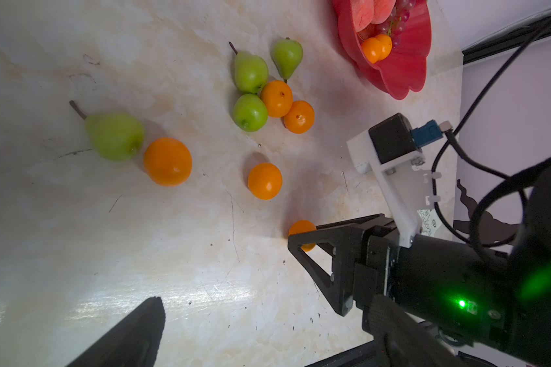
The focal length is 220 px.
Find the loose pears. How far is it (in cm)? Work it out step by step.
Location: (250, 72)
Opposite edges: (234, 69), (266, 64)
Size in pixels = sqrt((266 - 234)^2 + (69 - 64)^2) = 32 px
True size: about 2.9 cm
Depth = focal length * true size / size in pixels = 220 * 2.9 / 32 = 19.9 cm
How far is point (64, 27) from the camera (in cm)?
13.8
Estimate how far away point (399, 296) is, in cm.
15.8
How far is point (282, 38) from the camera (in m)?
0.245
